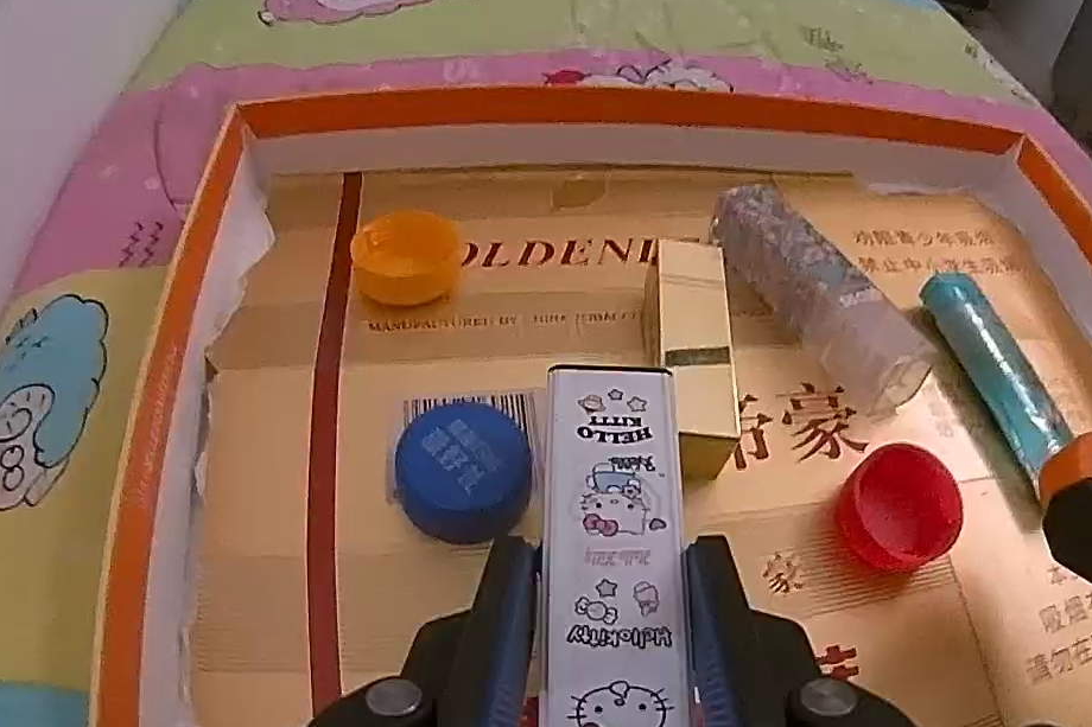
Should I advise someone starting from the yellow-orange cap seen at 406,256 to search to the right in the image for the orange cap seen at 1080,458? yes
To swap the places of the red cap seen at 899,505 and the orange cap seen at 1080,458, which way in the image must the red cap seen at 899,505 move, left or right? right
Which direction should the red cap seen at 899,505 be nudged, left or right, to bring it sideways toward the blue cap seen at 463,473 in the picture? left
